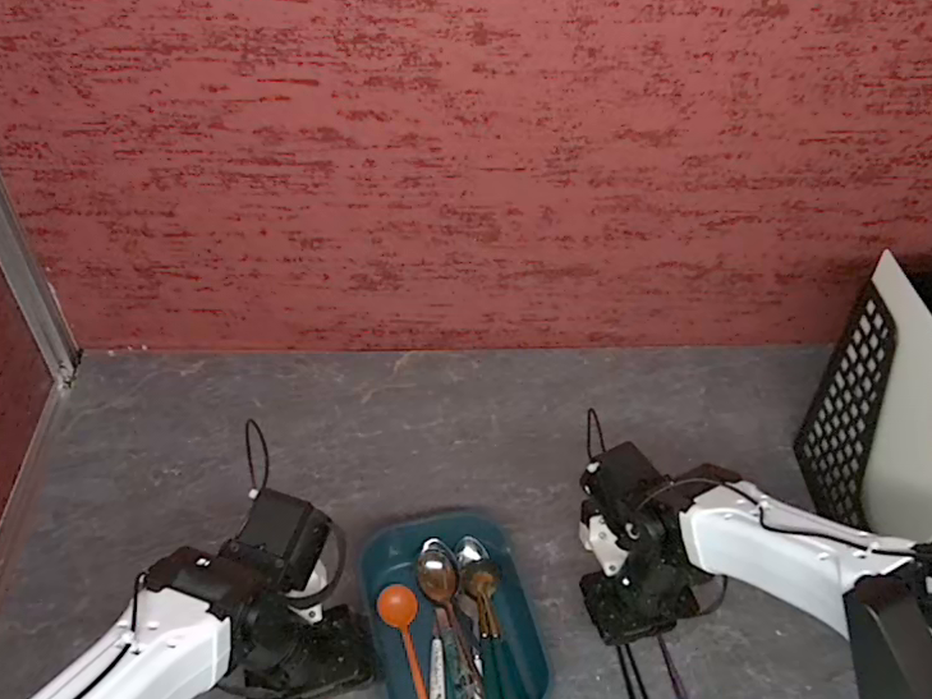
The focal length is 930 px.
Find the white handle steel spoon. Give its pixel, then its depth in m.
(439, 573), 0.991 m
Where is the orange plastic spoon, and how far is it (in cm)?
(399, 607), 98.3 cm
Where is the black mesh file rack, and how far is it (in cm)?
(829, 441), 104.3 cm
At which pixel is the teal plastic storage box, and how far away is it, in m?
(390, 548), 0.965 m
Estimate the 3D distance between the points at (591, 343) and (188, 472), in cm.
55.0
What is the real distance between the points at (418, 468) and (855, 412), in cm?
49.5
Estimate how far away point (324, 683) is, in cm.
75.0
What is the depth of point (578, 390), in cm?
120.5
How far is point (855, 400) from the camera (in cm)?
97.4
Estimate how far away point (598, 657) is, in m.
0.958
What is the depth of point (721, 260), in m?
1.147
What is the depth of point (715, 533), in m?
0.680
